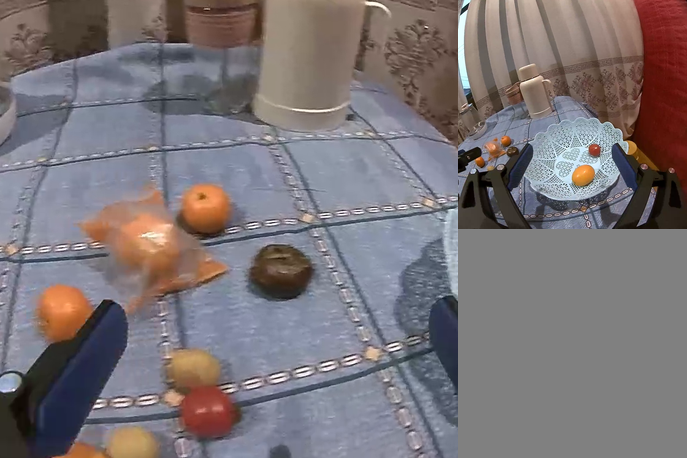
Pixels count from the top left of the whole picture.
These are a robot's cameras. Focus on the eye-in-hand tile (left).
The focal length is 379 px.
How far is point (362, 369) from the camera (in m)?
0.21
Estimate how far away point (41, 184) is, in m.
0.32
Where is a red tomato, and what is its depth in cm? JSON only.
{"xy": [208, 412], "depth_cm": 16.7}
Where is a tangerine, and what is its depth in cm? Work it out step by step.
Pixel: (205, 208)
Edges: (180, 204), (230, 216)
Apparent size = √((230 - 180)² + (216 - 204)²) = 51 px
True size ≈ 4.1 cm
Distance = focal length · true size / apparent size = 379 · 4.1 / 51 = 30.5 cm
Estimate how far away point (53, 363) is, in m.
0.07
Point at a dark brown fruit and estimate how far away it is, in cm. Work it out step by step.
Pixel: (282, 272)
Edges: (253, 258), (308, 285)
Apparent size = √((308 - 253)² + (285 - 258)²) = 61 px
True size ≈ 4.2 cm
Distance = focal length · true size / apparent size = 379 · 4.2 / 61 = 26.1 cm
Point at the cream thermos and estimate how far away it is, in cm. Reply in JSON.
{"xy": [309, 35], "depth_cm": 38.0}
